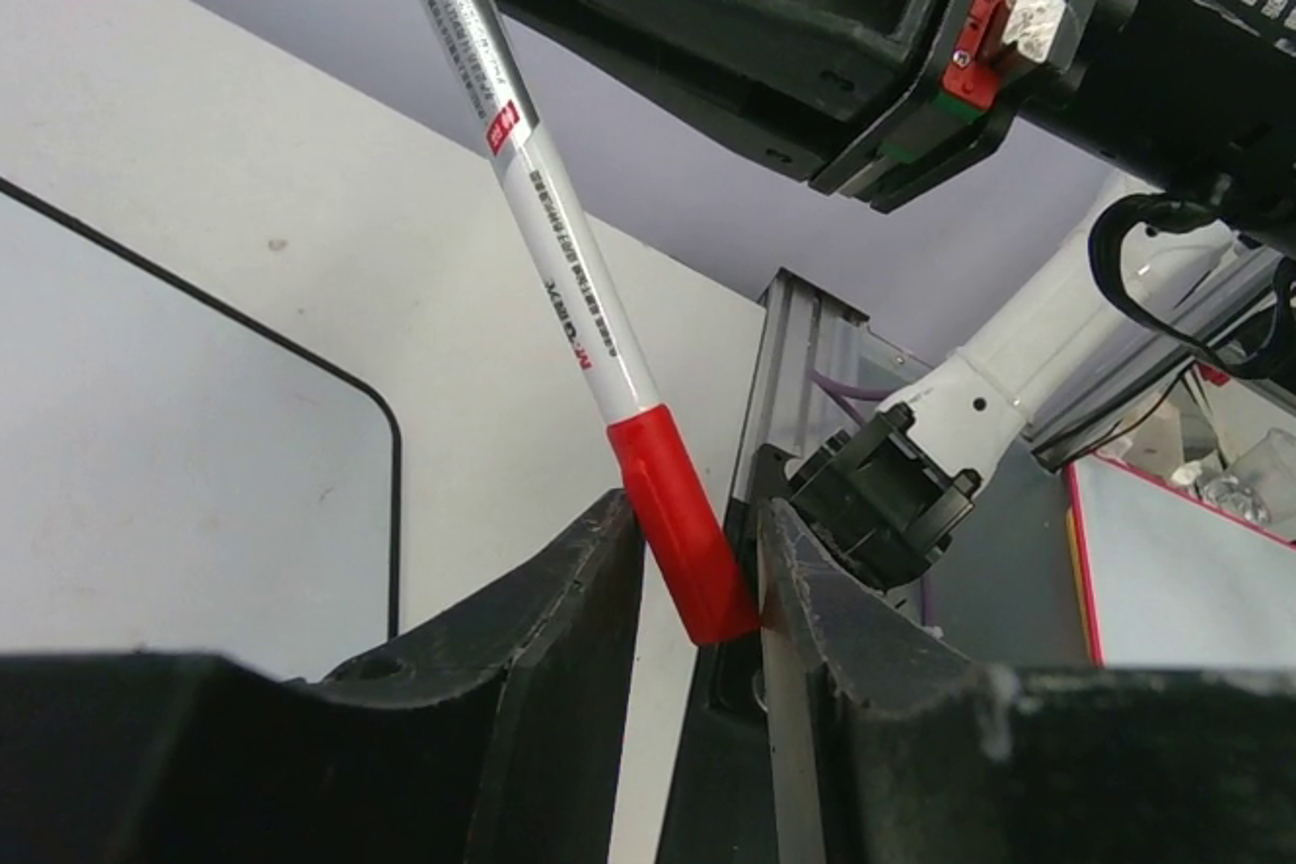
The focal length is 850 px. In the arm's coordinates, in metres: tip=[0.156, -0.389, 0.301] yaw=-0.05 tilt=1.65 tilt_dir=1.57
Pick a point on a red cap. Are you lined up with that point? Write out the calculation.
Red cap: pixel (658, 471)
Where the gripper would land if it went straight down: below the image
Gap right in the image ~ -0.014 m
Gap up in the image ~ -0.007 m, ignoring height (the point only appears above the landing spot because of the viewpoint)
Image right, in the arm's axes = (cos(yaw), sin(yaw)) = (cos(-0.05), sin(-0.05)) = (0.999, -0.050)
Image up, in the arm's axes = (-sin(yaw), cos(yaw)) = (0.050, 0.999)
Move = gap right * image right + gap up * image up = -0.014 * (0.999, -0.050) + (-0.007) * (0.050, 0.999) = (-0.014, -0.006) m
Target = tip + move = (0.156, -0.389) + (-0.014, -0.006) = (0.142, -0.395) m
Distance to move = sqrt((-0.014)**2 + (-0.006)**2) = 0.015 m
Lined up (within 0.02 m)? 0.015 < 0.02, so yes
